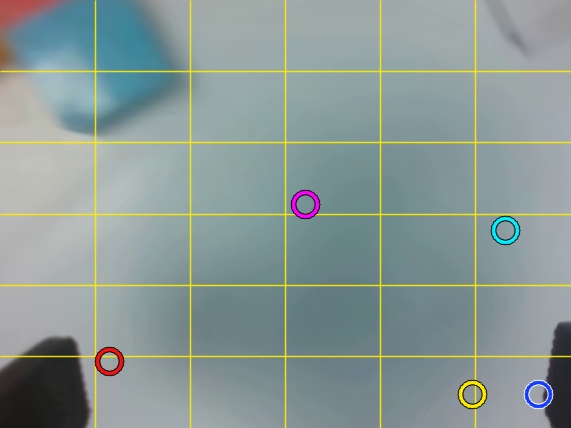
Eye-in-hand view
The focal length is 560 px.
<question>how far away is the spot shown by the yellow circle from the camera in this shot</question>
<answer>The depth is 27.2 cm.</answer>
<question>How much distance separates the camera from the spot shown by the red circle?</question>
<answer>23.9 cm from the camera.</answer>
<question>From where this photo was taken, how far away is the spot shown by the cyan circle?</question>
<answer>That's 26.7 cm.</answer>
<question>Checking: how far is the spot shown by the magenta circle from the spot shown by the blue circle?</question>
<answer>About 15.2 cm, straight-line.</answer>
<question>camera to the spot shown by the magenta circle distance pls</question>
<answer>Around 24.9 cm.</answer>
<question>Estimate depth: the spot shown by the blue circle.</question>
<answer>I'd say 27.9 cm.</answer>
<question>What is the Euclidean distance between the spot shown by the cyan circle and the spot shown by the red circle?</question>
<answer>approx 18.9 cm</answer>
